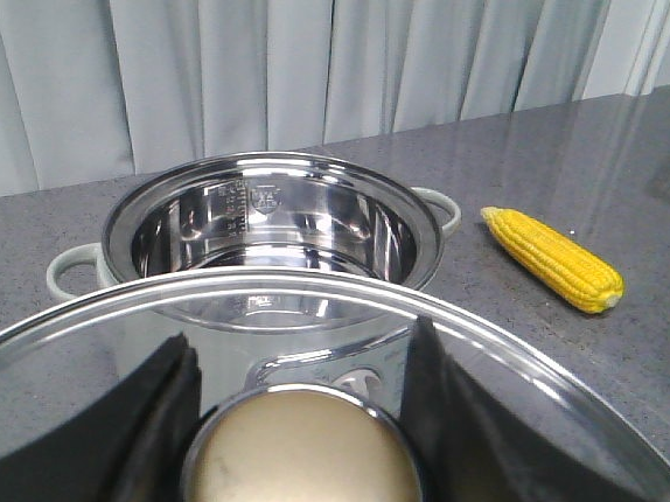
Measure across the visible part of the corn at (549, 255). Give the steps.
Real size ≈ 4.9 cm
Opposite edges: (536, 275), (563, 236)
Apparent size = √((563 − 536)² + (275 − 236)²) = 47 px
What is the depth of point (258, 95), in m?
0.796
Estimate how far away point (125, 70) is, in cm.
67.4
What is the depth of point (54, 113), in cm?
66.9
